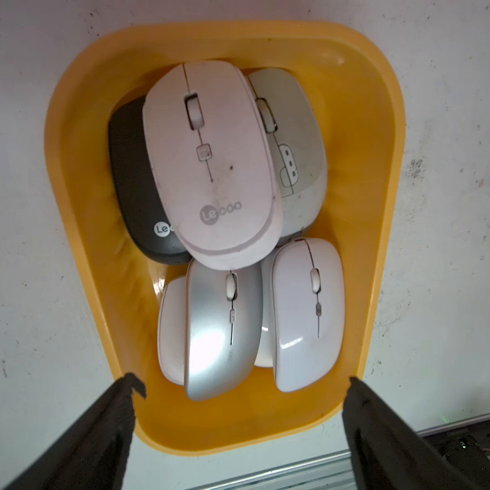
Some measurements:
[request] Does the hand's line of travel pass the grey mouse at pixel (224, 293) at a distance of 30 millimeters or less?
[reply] Yes
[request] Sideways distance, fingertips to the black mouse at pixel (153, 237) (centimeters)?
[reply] 5.1 centimeters left
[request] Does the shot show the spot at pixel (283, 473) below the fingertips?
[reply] Yes
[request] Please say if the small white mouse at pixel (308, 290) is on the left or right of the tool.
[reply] Right
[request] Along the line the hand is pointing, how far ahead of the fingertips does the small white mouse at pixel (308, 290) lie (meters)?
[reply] Around 0.084 meters
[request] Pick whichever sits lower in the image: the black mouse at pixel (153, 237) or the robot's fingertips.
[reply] The robot's fingertips
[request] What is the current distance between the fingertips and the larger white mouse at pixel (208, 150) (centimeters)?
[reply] Around 9.6 centimeters
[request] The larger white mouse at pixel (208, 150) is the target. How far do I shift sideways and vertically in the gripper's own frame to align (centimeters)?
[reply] 1.3 centimeters left / 6.6 centimeters up
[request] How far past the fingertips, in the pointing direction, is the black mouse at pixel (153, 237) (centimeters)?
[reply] Around 8.7 centimeters
